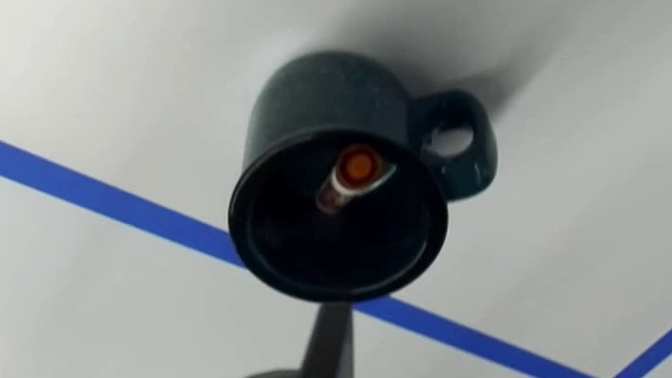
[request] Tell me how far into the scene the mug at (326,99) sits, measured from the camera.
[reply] 33.0 centimeters from the camera.
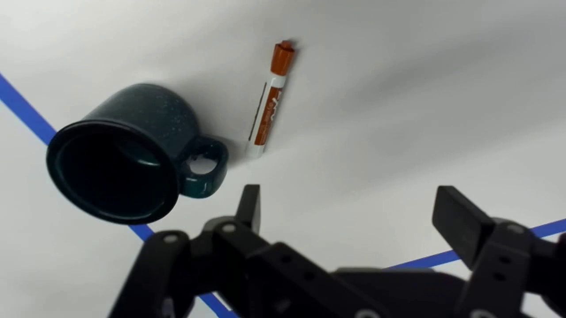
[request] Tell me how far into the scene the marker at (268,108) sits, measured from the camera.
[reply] 32.0 centimeters from the camera.
